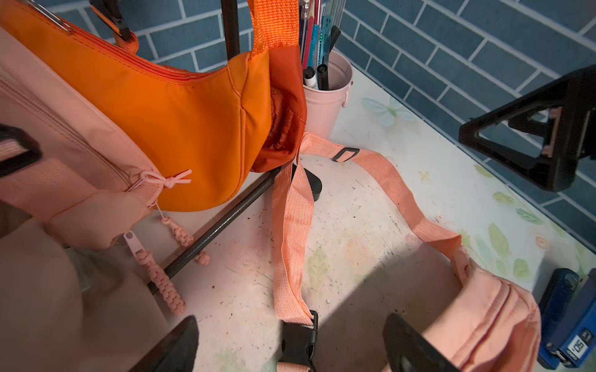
Input: What's the camera depth reading for the spot at pixel (61, 183) (centimeters)? Number only.
Output: 16.1
Input: Could you estimate how far the spot at pixel (61, 78) is from the camera (centimeters)? Number only.
Output: 17.7
Input: As seen in the photo, which lies farther from the camera: the spot at pixel (323, 105) or the spot at pixel (494, 172)?
Output: spot at pixel (494, 172)
Input: whether the spot at pixel (465, 308) is farther from the viewer than the spot at pixel (419, 95)
Yes or no?
Output: no
Input: How far back from the lens is the spot at pixel (190, 317) (centimeters)? Number only.
Output: 9.3
Input: Between the spot at pixel (494, 172) and the spot at pixel (465, 308), what's the distance (centimeters)? Number only.
Output: 39.0
Input: How far do you reckon the spot at pixel (190, 317) is from the spot at pixel (323, 105) (centimeters)? Number only.
Output: 25.7
Input: Kindly provide the distance between the spot at pixel (61, 183) and the spot at pixel (419, 95). Use centimeters. Number only.
Output: 60.6
